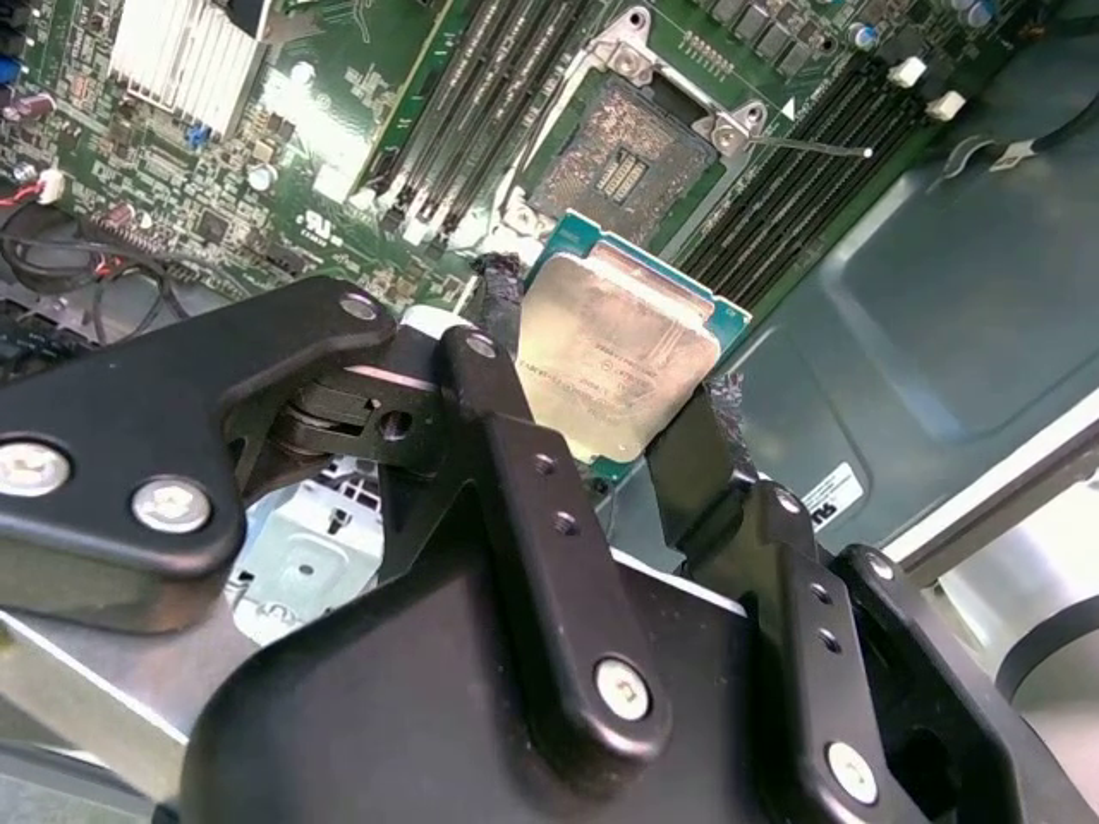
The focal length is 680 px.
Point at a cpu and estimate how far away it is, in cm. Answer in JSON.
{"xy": [620, 352], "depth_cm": 14.2}
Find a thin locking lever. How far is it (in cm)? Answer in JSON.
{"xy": [823, 150], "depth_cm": 25.9}
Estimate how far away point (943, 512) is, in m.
0.168
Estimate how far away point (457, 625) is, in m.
0.067
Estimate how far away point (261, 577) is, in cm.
28.8
